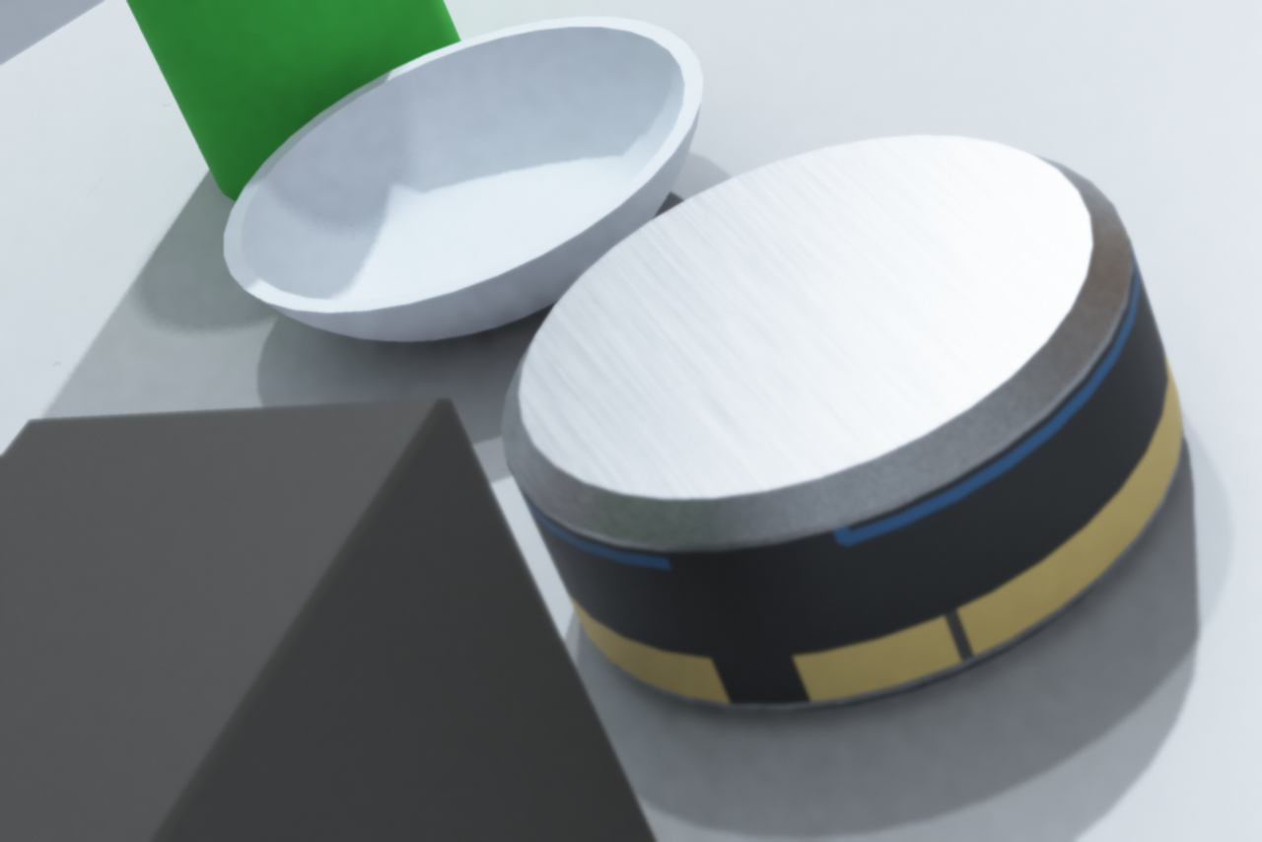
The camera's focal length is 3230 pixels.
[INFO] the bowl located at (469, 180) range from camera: 21.3 inches.
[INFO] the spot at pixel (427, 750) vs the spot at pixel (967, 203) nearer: The spot at pixel (427, 750).
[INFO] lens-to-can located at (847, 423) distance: 15.4 inches.
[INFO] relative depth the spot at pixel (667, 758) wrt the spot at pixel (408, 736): 3.0 inches.
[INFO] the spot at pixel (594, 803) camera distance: 14.3 inches.
